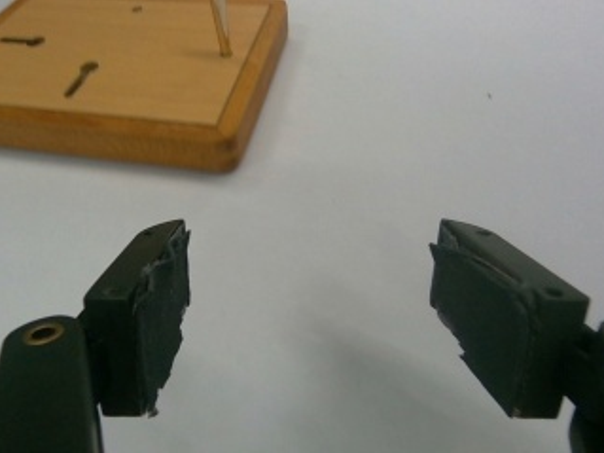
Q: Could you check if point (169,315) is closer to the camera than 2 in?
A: no
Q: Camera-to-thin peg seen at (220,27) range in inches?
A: 7.7
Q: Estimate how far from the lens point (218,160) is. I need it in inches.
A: 7.0
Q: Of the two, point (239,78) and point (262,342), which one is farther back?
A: point (239,78)
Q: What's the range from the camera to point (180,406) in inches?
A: 5.0
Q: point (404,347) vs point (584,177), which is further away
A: point (584,177)
